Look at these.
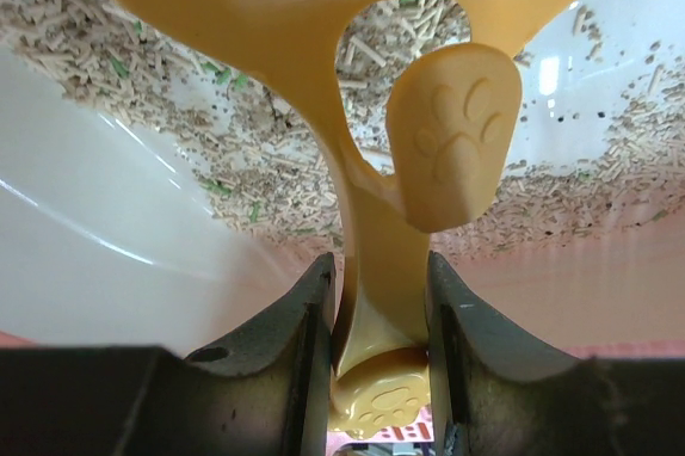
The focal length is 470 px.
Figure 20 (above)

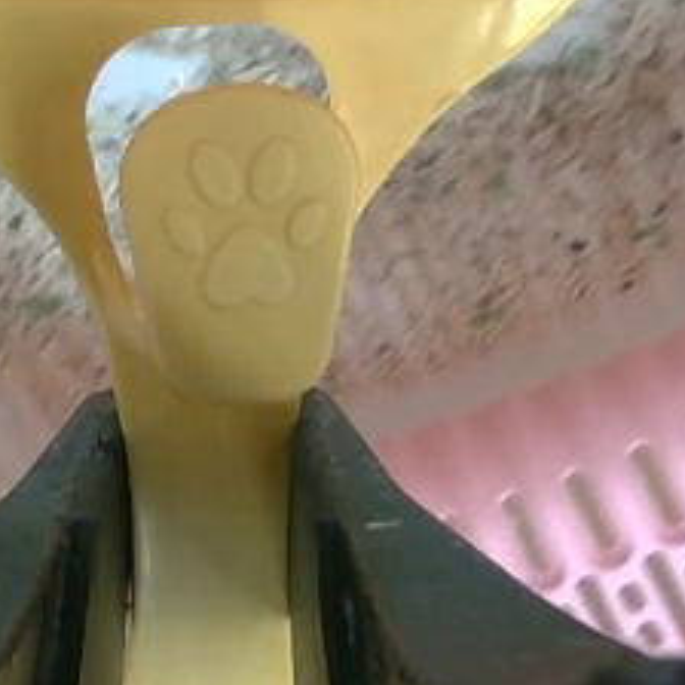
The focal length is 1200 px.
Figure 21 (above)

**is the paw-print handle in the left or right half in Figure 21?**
Left

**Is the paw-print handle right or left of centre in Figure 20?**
Right

